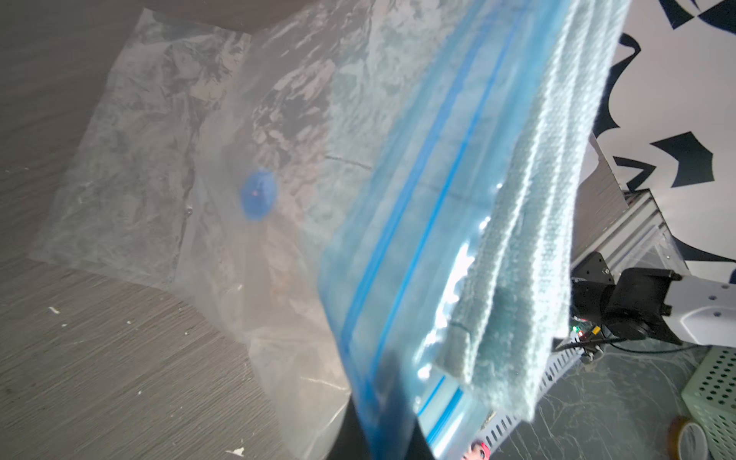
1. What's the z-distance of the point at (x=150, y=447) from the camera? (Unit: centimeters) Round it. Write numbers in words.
twenty-eight centimetres
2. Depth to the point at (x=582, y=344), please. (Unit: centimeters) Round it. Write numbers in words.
forty-four centimetres
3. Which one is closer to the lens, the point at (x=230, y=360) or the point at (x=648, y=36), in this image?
the point at (x=230, y=360)
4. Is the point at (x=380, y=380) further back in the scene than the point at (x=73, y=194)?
no
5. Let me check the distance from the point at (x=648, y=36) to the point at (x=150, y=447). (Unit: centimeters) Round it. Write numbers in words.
ninety-two centimetres
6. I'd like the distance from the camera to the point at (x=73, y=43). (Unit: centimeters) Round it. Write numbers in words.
thirty centimetres
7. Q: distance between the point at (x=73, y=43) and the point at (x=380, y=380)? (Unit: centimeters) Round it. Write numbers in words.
forty-eight centimetres
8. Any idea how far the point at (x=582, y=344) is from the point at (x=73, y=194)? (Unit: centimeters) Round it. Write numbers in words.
seventy-four centimetres
